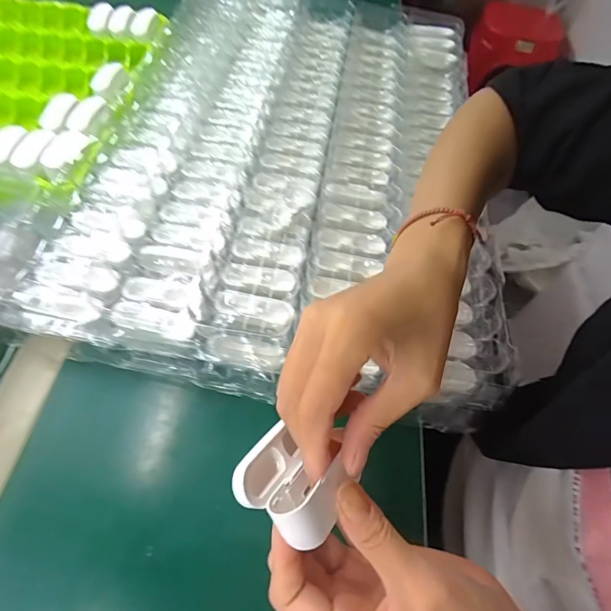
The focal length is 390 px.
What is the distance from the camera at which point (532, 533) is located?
0.31m

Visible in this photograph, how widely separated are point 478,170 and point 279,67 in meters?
0.33

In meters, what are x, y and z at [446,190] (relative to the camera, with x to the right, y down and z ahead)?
(0.112, -0.091, 0.321)

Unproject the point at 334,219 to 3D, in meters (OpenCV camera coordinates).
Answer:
(0.027, -0.083, 0.388)

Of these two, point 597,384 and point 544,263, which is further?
point 544,263

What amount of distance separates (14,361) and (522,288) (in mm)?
1168

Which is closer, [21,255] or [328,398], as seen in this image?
[328,398]

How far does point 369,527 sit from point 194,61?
1.827 ft

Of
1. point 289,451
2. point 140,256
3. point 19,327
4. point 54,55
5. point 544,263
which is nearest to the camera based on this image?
point 289,451

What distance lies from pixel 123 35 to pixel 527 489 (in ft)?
2.41

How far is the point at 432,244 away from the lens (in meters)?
0.23

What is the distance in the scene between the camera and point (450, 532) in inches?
14.93

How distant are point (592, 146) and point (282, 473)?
0.899ft

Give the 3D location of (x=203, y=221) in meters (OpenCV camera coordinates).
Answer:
(-0.094, -0.077, 0.363)

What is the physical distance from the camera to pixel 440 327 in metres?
0.20

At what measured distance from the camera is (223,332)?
0.30 metres

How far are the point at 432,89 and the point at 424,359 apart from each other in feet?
1.56

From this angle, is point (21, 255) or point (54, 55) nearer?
point (21, 255)

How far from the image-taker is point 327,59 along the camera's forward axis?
1.783ft

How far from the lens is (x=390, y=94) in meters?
0.52

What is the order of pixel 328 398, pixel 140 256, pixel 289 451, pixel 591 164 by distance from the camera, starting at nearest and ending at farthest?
pixel 328 398
pixel 289 451
pixel 591 164
pixel 140 256

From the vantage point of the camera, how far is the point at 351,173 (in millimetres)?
422

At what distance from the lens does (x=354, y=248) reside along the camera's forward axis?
1.212 ft
